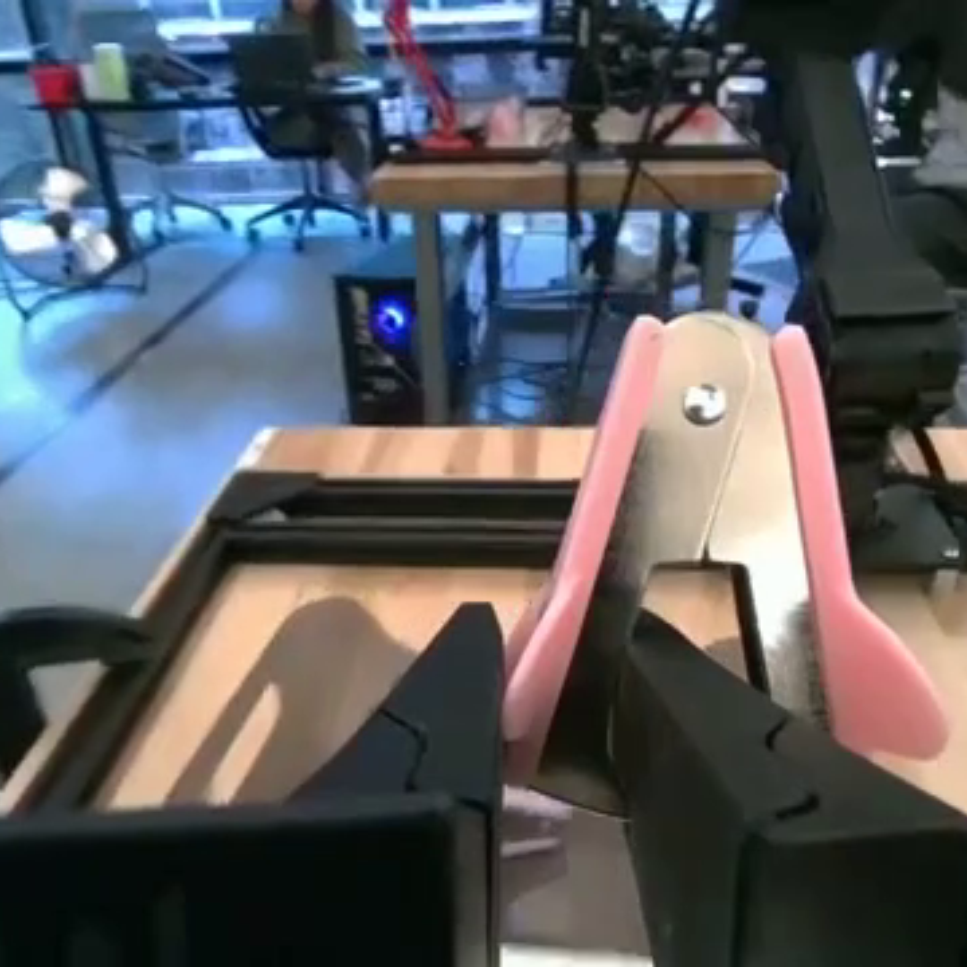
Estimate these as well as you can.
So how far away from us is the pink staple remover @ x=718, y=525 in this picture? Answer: 101 millimeters
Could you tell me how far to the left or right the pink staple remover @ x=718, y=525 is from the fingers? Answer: Right by 16 millimeters
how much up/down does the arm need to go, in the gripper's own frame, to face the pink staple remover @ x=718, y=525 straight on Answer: Up by 17 millimeters
